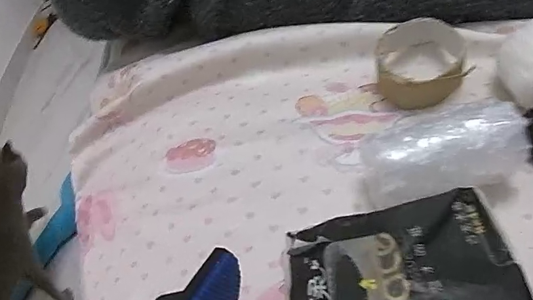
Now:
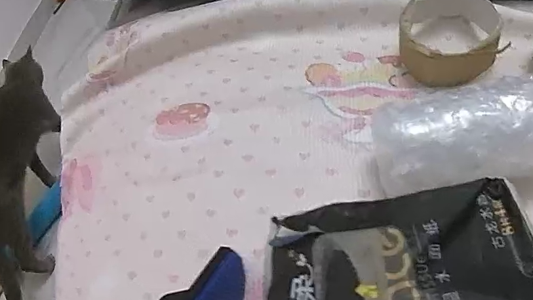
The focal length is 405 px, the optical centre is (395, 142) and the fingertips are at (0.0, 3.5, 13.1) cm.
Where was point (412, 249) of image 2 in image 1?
[401, 249]
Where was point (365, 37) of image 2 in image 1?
[346, 68]
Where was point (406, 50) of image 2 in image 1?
[382, 79]
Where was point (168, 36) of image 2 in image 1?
[167, 77]
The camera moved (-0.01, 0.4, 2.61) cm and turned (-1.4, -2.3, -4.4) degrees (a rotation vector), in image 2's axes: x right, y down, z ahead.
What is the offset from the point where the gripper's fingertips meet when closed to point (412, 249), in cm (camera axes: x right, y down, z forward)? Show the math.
In image 1: (401, 249)
Lens distortion: small
Corrected for the turn = (401, 249) rotated by (1.4, 2.3, 4.4) degrees = (409, 239)
Parallax in y = 239 − 249 = -10 px
Pixels from centre = 239 − 142 = 97 px
Depth = (focal length × move down − pixels from centre × move ahead) / parallax = (405 × 0.4 − 97 × 2.61) / (-10) = (162 − 253.17) / (-10) = -91.17 / (-10) = 9.1 cm
Right of the camera = (x − centre x) × depth / focal length = (412 − 395) × 9.1 / 405 = 0.4 cm
Down from the camera = (y − centre y) × depth / focal length = (249 − 142) × 9.1 / 405 = 2.4 cm
Offset = (right, down, depth) − fingertips = (0.4, 2.4, 9.1) − (0.0, 3.5, 13.1) = (0.4, -1.1, -4.0) cm
Between the fingers? no
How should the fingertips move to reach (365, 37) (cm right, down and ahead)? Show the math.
In image 1: (346, 68)
Lens distortion: too large to triangulate
Depth by eye ≈ 19.8 cm
Right of the camera ≈ -1.5 cm
Down from the camera ≈ -5.3 cm
Offset = (right, down, depth) − fingertips = (-1.5, -5.3, 19.8) − (0.0, 3.5, 13.1) = (-1.5, -8.8, 6.7) cm
Between the fingers? no
